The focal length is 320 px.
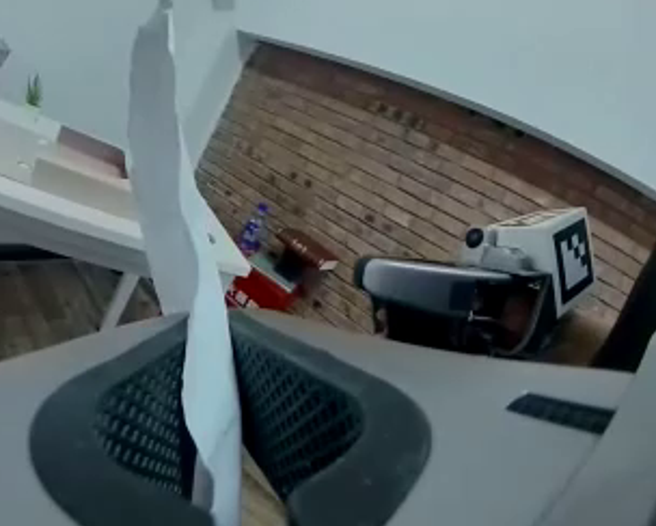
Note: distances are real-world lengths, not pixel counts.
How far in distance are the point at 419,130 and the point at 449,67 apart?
252 mm

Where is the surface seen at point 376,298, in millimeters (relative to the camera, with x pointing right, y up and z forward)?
(29, -22, 213)

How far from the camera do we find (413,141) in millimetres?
1201

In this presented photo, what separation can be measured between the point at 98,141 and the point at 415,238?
3.554ft

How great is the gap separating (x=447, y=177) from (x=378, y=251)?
360 millimetres

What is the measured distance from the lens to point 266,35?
3.750 feet

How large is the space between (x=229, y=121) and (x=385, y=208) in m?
0.807

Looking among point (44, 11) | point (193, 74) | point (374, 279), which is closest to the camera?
point (374, 279)

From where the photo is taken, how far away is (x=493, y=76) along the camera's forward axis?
38.58 inches

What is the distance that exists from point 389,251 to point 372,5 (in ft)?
3.041

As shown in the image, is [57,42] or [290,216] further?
[290,216]

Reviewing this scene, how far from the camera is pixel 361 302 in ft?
4.340

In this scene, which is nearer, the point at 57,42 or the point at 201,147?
the point at 57,42

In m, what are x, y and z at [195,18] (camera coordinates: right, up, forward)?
(-0.523, 1.058, 1.066)

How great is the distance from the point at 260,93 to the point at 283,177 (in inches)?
16.55

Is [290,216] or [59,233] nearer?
[59,233]

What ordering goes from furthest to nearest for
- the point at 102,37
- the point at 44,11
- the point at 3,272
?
1. the point at 3,272
2. the point at 102,37
3. the point at 44,11

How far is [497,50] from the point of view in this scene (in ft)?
3.137

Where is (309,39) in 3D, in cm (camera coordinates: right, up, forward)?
(-2.0, 86.3, 110.6)

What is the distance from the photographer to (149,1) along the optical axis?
2.718 ft

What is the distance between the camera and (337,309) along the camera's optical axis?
134.9 cm

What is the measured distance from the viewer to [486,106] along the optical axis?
1.004m

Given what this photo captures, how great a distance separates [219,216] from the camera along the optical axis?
1449 mm
